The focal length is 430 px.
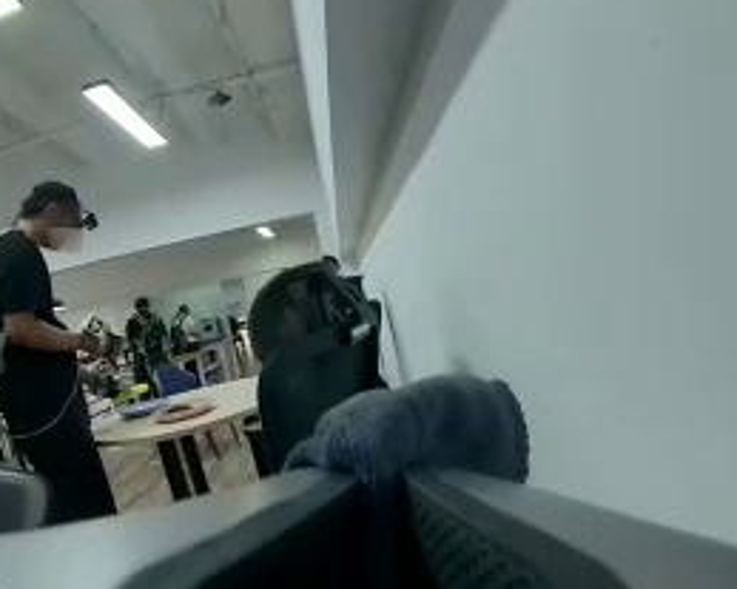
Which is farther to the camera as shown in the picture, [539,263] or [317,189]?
[317,189]

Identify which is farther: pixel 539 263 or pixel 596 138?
pixel 539 263

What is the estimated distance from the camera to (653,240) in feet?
0.911

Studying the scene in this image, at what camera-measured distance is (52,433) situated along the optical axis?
1209 millimetres

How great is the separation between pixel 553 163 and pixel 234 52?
10.882 ft

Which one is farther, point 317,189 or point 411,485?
point 317,189

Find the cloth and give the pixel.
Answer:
[419,428]

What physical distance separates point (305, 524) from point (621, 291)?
34.2 centimetres

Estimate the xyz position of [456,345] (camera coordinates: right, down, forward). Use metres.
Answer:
(0.212, 0.126, 1.018)

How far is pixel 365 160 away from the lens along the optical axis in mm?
1334

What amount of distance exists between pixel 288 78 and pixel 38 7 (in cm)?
200.7

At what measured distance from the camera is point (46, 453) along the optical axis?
120.8cm

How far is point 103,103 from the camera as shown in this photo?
8.928 feet

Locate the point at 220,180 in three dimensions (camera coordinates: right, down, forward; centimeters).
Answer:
(-161.0, -121.1, 439.2)

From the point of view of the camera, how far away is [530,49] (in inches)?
14.26

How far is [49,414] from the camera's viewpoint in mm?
1202

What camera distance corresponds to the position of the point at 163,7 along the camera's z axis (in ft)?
7.835

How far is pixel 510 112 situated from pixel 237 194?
437.8 centimetres
